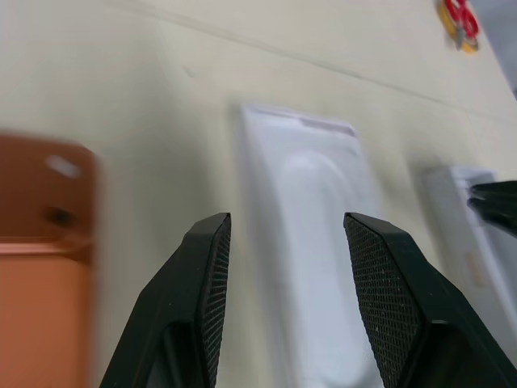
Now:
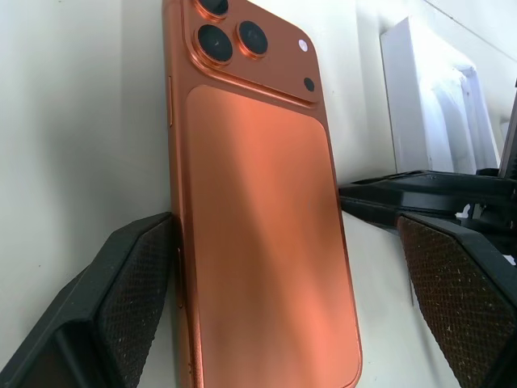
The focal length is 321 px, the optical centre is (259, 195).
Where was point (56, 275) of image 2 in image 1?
out of view
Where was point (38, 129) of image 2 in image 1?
out of view
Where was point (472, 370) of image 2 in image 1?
on the gripper
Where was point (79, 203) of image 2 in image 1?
out of view
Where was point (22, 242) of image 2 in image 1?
out of view
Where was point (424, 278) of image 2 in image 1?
on the gripper
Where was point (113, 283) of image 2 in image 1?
on the gripper
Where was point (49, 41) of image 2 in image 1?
out of view
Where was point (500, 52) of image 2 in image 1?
[426, 97]
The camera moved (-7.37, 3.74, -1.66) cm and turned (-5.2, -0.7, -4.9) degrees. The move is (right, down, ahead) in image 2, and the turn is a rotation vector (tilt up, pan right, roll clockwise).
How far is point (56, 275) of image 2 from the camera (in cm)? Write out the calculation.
Same point in image 1: out of view, so can't triangulate
Depth by eye ~ 8.1 cm
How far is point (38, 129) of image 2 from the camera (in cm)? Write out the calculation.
Same point in image 1: out of view, so can't triangulate
Depth by eye ~ 8.7 cm
